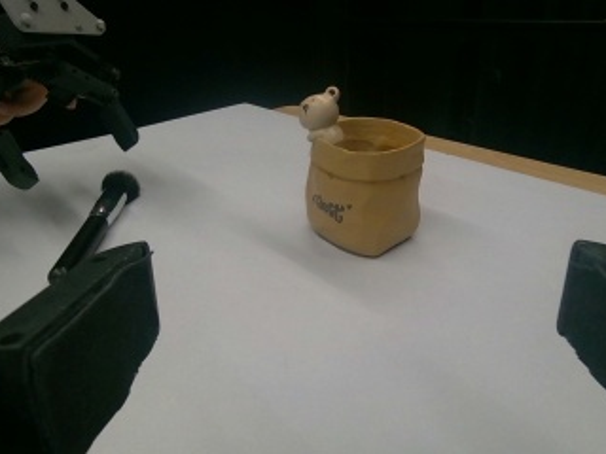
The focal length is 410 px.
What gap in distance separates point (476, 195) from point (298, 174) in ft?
0.569

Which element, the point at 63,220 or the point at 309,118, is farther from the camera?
the point at 63,220

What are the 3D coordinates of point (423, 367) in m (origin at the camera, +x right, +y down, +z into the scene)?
(0.060, 0.070, 0.201)

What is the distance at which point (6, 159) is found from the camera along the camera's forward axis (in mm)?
288

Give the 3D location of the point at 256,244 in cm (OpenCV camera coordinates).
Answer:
(-3.4, 1.3, 31.1)

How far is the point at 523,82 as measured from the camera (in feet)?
5.405

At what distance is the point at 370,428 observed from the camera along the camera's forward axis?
0.575 feet

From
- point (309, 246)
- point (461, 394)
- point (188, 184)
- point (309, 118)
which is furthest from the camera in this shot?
point (188, 184)

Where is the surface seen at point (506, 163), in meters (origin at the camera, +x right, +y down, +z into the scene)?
(0.235, -0.073, 0.465)

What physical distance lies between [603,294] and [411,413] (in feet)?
0.421

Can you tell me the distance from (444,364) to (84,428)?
0.177 m

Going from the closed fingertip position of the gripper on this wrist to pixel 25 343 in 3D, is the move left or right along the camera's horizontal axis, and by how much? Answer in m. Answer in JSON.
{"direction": "left", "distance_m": 0.050}

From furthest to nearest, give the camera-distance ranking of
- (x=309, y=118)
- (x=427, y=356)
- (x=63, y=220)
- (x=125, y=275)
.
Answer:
(x=63, y=220)
(x=309, y=118)
(x=427, y=356)
(x=125, y=275)

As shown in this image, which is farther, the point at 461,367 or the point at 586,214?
the point at 586,214

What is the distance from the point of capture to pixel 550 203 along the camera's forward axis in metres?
0.344

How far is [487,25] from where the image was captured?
42.66 inches

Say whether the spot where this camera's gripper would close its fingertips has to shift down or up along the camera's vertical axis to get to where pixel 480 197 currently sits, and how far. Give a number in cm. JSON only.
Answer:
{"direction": "up", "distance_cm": 3.3}

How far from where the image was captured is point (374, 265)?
27.8 centimetres

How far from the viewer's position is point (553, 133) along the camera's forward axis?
180.6cm

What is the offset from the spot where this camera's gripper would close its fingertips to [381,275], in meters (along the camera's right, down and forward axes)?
(0.038, 0.025, 0.157)

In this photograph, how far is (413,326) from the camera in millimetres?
227

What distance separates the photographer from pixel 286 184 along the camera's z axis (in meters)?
0.406

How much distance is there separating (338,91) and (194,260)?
0.153 m

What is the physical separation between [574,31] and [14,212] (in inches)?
44.91

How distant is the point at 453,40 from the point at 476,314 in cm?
148.8

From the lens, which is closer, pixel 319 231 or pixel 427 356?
pixel 427 356

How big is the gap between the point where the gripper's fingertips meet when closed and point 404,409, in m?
0.108
